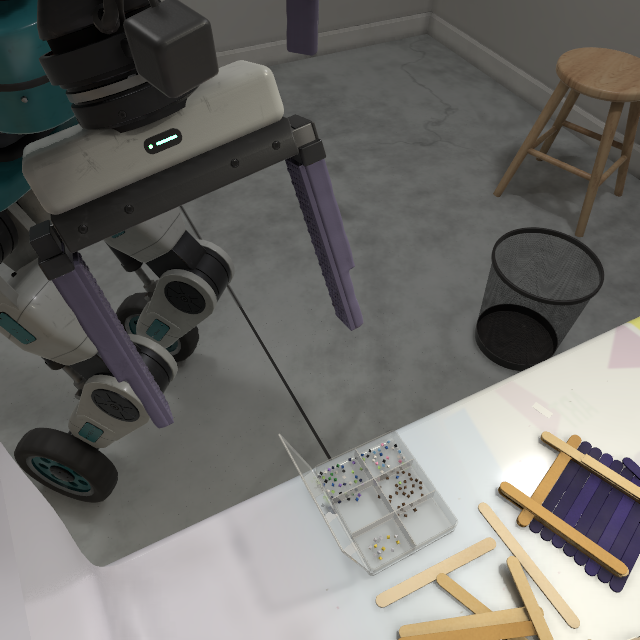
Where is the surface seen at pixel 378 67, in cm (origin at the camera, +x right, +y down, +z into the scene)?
(26.4, -113.8, 265.9)

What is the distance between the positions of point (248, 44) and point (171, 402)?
1.761m

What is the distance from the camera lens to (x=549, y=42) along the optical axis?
2.305 meters

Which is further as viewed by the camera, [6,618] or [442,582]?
[442,582]

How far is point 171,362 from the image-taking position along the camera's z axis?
1.009 m

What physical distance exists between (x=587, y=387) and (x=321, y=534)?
31.3cm

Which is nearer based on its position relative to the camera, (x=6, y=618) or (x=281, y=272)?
(x=6, y=618)

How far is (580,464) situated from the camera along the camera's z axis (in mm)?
538

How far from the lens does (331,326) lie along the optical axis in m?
1.625

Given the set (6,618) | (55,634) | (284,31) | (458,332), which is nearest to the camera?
(6,618)

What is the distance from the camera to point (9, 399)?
143.5 centimetres

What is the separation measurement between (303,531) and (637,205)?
1.987 metres

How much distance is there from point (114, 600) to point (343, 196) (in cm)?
171.3

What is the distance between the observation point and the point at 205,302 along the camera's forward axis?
1.129 meters

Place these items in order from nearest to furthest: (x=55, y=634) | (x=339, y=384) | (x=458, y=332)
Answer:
(x=55, y=634)
(x=339, y=384)
(x=458, y=332)

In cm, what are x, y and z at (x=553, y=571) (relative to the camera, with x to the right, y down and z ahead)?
(18.9, 20.4, 47.8)

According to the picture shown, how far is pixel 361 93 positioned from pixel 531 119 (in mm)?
706

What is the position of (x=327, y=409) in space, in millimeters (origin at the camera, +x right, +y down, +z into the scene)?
(18, 219, 1446)

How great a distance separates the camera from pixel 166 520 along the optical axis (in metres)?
1.249

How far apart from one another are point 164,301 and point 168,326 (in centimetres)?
7.2

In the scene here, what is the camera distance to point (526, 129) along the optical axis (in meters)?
2.347

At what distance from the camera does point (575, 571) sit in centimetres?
47.9

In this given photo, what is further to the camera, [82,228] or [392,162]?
[392,162]
